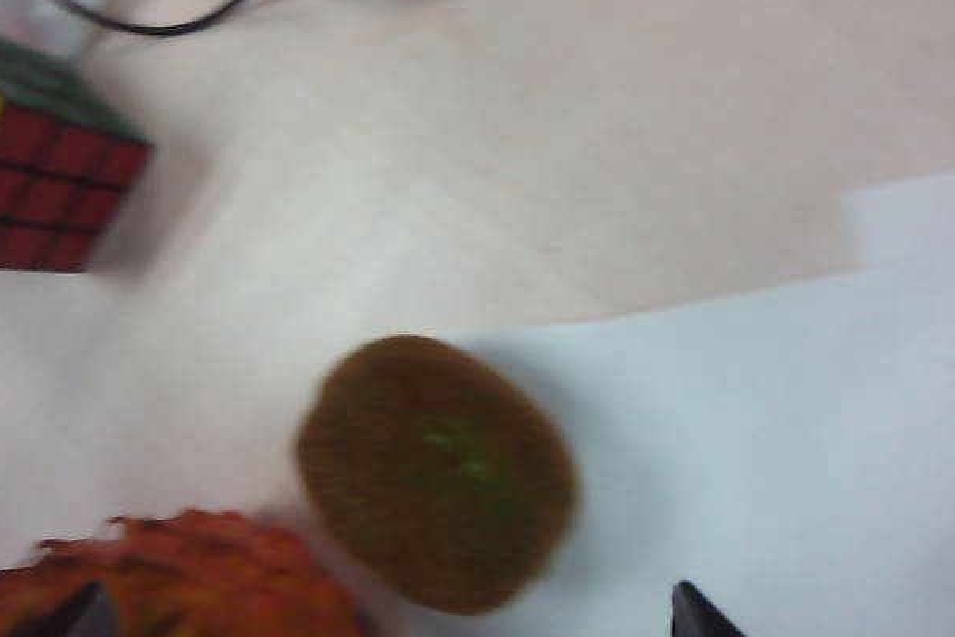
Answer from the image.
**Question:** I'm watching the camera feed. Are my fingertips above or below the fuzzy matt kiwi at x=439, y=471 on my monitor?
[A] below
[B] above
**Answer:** A

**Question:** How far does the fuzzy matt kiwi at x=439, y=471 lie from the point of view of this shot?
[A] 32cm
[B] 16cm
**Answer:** B

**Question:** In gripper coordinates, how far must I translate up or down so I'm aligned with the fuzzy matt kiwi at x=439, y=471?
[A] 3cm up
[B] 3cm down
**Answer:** B

